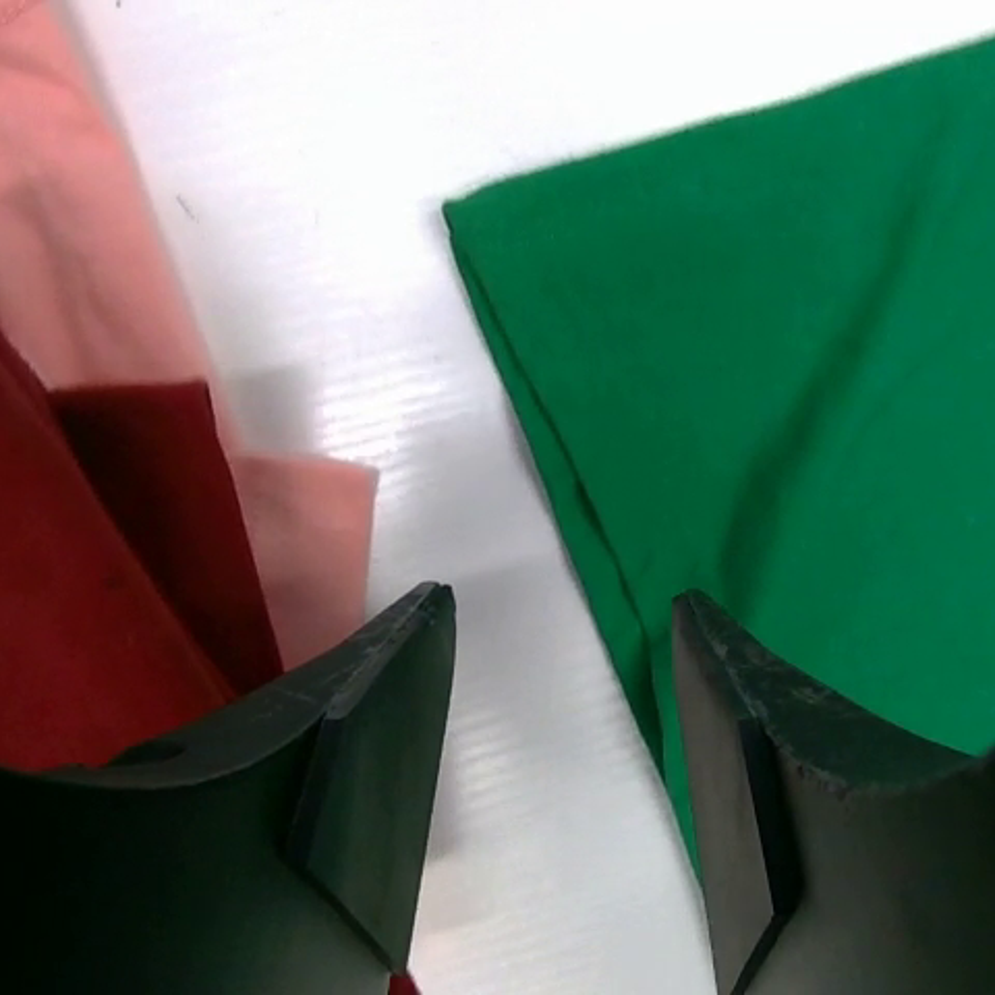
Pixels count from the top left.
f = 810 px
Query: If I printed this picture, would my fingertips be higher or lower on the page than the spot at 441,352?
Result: Lower
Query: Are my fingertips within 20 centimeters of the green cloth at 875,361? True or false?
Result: True
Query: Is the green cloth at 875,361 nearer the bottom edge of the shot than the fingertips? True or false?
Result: False
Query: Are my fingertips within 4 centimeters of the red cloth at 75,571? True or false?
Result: False
